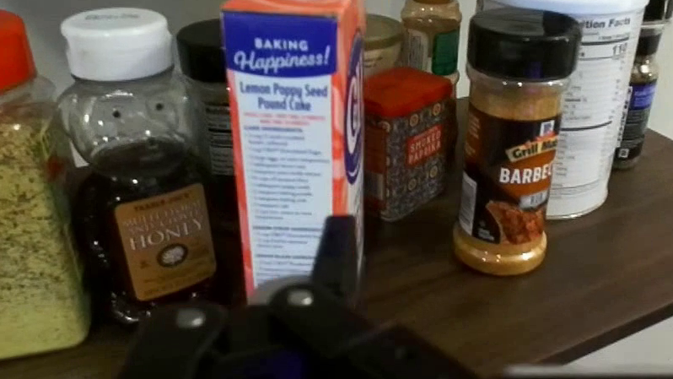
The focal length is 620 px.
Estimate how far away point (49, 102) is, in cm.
25.3
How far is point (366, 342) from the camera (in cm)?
9.4
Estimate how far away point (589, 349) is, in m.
0.31
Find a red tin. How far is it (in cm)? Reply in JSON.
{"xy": [409, 143], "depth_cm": 37.1}
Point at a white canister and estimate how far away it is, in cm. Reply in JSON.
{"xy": [594, 93], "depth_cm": 35.7}
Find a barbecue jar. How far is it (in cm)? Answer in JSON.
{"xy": [513, 150], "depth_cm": 31.0}
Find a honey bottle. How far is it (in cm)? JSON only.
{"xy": [150, 209], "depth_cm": 26.2}
